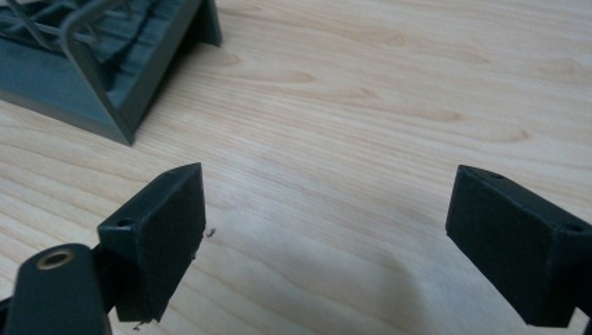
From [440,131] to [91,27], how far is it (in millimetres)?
164

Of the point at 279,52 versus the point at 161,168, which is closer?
the point at 161,168

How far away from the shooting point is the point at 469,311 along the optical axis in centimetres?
10.7

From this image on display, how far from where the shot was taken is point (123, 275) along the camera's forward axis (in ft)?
0.205

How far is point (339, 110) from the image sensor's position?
166 millimetres

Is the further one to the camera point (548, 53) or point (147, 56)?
point (548, 53)

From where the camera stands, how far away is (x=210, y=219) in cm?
12.9

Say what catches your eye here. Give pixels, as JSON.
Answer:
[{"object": "basket", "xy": [105, 77]}]

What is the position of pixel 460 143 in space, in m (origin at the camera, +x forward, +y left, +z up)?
(0.152, -0.083, 0.013)

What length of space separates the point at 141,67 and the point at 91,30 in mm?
31

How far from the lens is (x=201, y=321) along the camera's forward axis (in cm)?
10.6

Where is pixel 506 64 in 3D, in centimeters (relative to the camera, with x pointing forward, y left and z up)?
(18.9, -13.3, 6.5)

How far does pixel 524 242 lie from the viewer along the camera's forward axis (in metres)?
0.067

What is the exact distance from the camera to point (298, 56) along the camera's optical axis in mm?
195

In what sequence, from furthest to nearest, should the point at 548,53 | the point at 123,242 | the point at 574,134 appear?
1. the point at 548,53
2. the point at 574,134
3. the point at 123,242

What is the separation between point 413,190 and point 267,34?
0.147 meters

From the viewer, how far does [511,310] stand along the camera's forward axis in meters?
0.108
